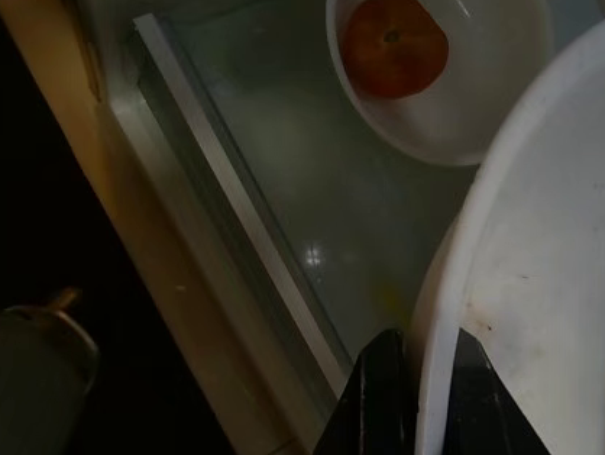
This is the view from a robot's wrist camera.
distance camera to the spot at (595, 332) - 12.7 cm.
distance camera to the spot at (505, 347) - 11.8 cm.
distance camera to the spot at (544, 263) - 12.0 cm.
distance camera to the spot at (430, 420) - 7.5 cm.
